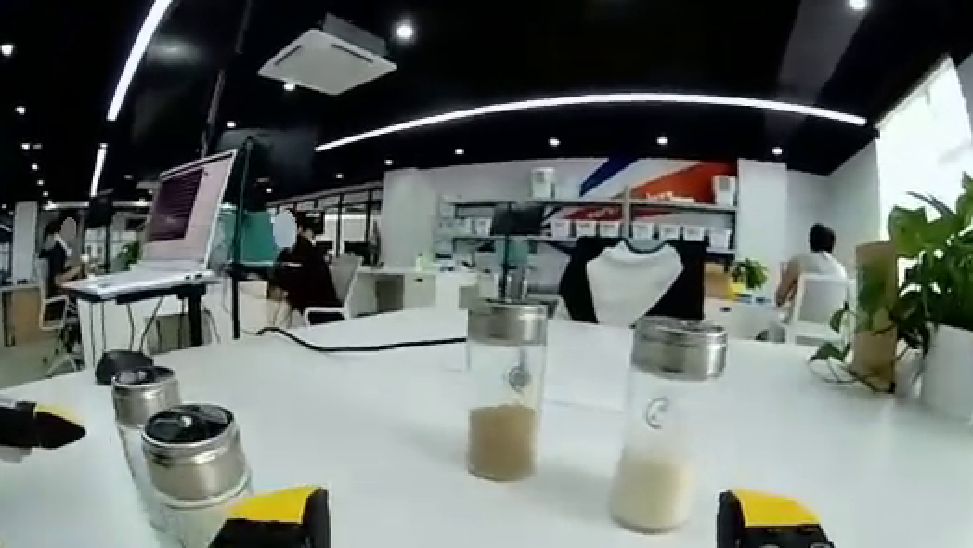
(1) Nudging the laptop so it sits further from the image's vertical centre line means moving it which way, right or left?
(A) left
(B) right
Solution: (A) left
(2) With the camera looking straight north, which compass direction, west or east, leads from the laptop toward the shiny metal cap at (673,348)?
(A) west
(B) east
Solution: (B) east
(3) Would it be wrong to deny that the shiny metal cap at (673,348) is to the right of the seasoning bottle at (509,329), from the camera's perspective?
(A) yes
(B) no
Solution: (A) yes
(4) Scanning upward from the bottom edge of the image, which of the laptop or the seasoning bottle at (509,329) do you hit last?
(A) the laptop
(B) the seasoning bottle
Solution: (A) the laptop
